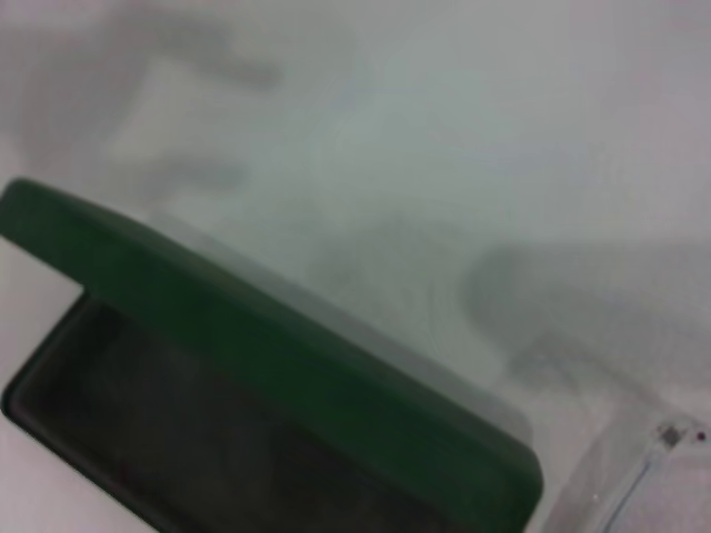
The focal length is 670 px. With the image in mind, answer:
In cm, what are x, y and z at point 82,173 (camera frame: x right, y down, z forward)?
(-10.6, -3.6, 25.8)

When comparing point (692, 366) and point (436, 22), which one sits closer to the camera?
point (692, 366)

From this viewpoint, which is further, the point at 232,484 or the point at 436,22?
the point at 436,22

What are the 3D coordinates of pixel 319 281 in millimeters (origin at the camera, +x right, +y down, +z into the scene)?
(-15, 5, 232)

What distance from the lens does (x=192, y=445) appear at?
0.215 m

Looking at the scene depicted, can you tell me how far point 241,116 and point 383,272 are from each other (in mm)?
86

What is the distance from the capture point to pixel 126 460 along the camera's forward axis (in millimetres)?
215

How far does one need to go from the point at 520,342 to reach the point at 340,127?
10.5 cm

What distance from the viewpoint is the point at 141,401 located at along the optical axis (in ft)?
0.726

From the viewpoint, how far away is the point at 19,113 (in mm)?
272

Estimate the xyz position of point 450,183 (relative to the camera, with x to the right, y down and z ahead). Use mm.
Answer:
(31, -30, 242)

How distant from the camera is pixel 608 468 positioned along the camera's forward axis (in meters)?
0.203

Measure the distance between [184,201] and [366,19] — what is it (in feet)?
0.344

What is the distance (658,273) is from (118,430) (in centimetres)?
18.4

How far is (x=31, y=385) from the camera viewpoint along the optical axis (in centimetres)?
22.6

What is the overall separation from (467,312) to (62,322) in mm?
138

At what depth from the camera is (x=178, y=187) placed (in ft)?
0.823

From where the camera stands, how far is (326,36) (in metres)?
0.273

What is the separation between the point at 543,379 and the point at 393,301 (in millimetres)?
54

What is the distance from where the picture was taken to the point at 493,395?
21.4 cm
